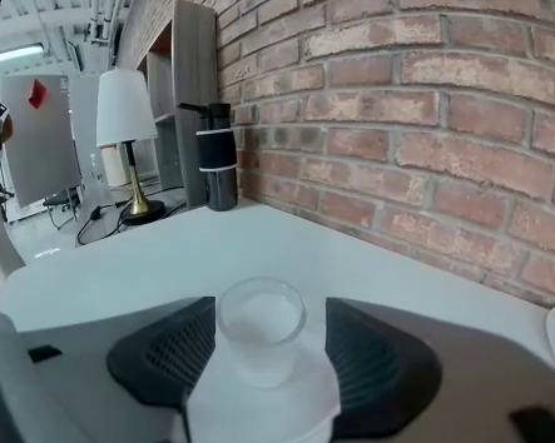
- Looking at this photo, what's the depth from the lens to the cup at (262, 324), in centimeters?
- It's 17.7 centimeters away.
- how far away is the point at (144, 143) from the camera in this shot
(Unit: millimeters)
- 970 millimeters, roughly.
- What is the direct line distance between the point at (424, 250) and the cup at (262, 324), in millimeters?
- Straight line: 272 millimeters.
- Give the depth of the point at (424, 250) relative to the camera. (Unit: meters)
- Roughly 0.267 meters from the viewpoint.
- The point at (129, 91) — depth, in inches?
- Its depth is about 11.9 inches.
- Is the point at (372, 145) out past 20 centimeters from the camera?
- yes
